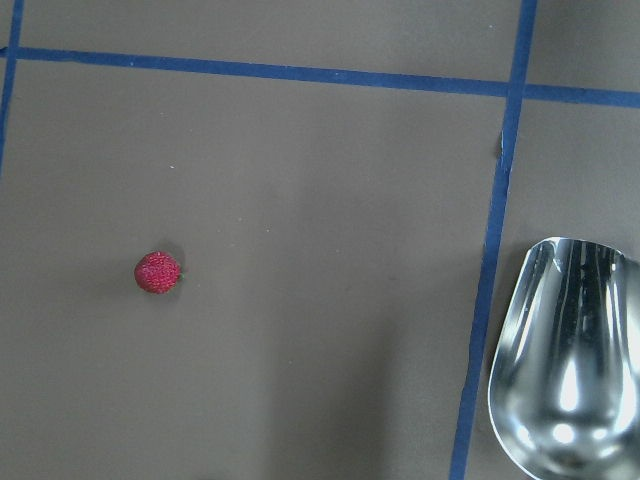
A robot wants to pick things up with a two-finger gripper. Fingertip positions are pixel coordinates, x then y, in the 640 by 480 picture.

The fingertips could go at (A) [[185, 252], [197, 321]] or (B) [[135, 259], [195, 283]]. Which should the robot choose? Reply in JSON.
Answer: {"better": "B", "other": "slips"}

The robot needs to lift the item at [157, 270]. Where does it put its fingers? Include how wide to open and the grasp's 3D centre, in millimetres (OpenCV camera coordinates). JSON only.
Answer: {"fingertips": [[160, 237], [169, 306]], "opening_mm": 53, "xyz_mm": [-118, 25, 349]}

